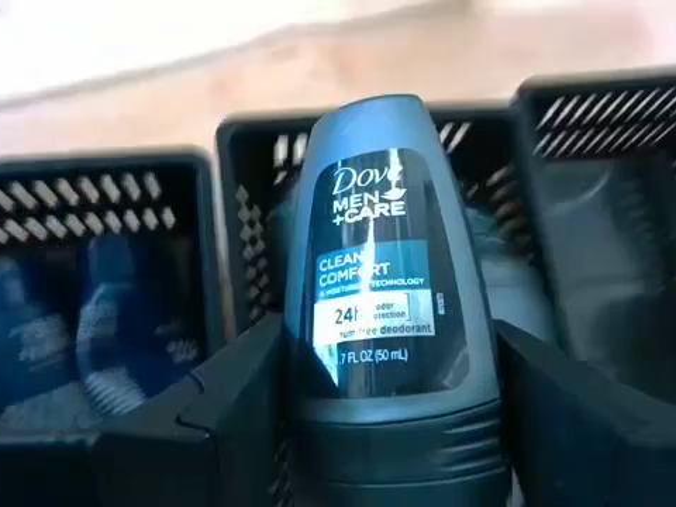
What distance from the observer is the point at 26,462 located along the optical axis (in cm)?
3.5

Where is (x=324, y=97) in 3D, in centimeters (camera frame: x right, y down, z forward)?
(-0.9, -10.0, 29.3)

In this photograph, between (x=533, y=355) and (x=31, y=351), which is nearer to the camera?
(x=533, y=355)

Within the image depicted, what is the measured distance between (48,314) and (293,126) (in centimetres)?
11.9

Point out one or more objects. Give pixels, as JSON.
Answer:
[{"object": "deodorant stick", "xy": [368, 254]}]

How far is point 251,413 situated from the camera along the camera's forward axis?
74 mm

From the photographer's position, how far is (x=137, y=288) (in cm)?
18.0

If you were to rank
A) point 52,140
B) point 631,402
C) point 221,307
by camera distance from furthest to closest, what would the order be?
point 52,140, point 221,307, point 631,402

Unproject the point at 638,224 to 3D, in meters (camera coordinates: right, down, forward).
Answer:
(0.174, -0.017, 0.260)

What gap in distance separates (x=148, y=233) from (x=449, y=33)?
23.6 centimetres

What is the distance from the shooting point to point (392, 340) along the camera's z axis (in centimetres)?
8.3

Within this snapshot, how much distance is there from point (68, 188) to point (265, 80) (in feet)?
0.505

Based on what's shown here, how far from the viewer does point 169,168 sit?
17.1 centimetres

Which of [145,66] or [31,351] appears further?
[145,66]

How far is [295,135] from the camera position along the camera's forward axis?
0.183m

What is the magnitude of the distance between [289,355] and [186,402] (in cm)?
2.8

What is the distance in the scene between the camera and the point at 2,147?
0.712ft

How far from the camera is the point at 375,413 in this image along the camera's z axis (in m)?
0.079
